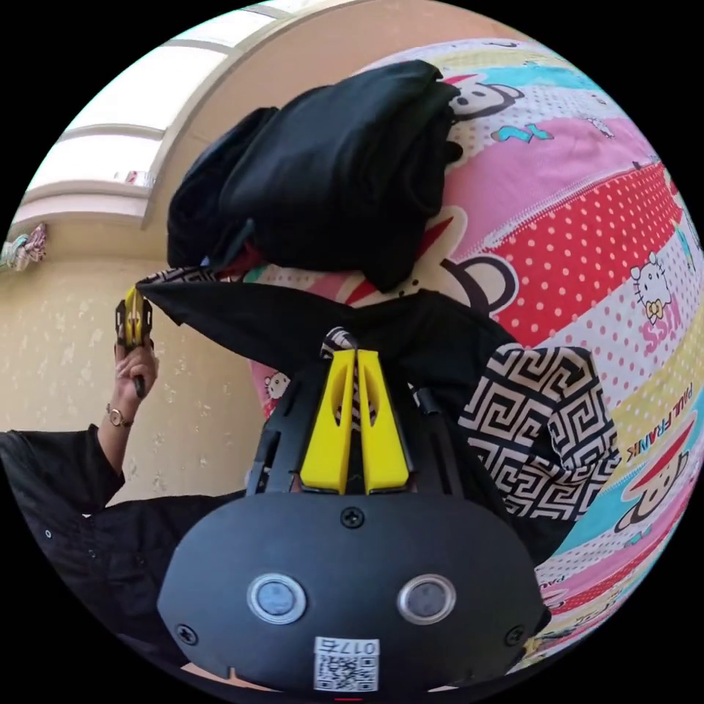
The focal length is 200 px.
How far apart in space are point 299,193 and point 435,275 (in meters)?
0.172

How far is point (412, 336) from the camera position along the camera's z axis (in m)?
0.214

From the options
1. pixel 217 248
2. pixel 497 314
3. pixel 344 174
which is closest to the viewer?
pixel 344 174

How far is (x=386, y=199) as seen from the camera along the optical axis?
6.30 inches

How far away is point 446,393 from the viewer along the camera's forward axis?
0.636ft

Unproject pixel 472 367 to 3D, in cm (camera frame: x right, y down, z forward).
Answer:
(11.7, 0.8, 17.9)

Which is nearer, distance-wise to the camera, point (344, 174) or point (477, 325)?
point (344, 174)

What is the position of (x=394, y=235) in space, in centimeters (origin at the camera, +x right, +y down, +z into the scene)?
(4.5, -13.3, 19.7)

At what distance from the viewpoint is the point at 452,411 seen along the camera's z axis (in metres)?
0.189

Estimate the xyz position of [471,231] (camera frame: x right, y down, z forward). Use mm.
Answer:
(139, -148, 189)

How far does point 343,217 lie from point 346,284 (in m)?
0.115

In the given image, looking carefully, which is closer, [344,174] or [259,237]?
[344,174]

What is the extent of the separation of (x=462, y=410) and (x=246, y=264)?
446 millimetres

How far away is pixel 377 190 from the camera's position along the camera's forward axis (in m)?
0.145

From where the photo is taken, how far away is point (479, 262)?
186 mm

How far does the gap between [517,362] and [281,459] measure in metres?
0.192

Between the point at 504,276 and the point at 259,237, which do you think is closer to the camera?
the point at 504,276

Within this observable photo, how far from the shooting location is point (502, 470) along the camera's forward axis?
16.1 centimetres

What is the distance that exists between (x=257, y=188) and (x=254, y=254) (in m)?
0.173

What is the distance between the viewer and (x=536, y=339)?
151 millimetres

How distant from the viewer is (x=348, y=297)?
281 mm

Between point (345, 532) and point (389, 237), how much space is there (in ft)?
0.781

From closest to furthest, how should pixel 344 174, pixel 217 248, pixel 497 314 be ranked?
pixel 344 174
pixel 497 314
pixel 217 248
